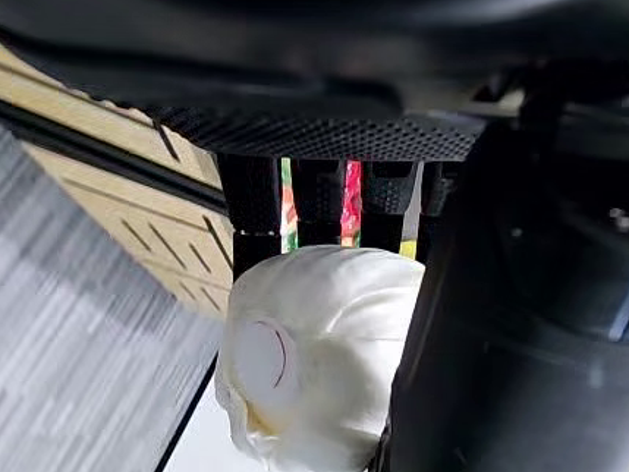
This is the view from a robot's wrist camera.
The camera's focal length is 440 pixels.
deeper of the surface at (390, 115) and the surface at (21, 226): the surface at (21, 226)
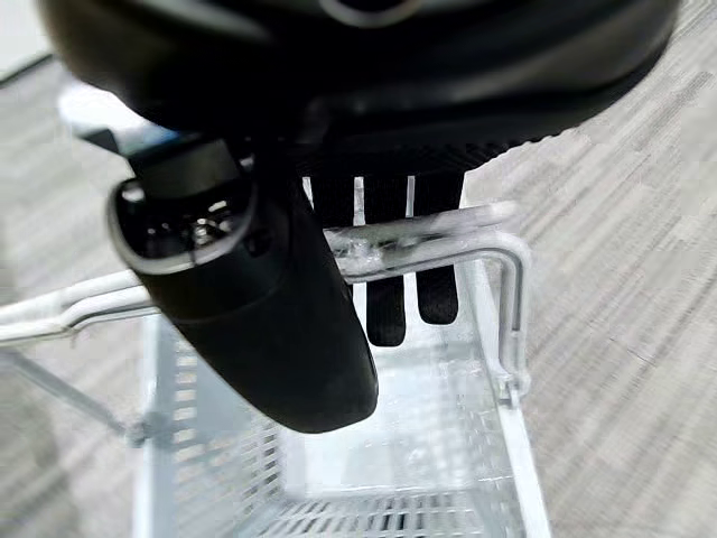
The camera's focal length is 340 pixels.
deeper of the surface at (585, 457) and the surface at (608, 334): the surface at (608, 334)
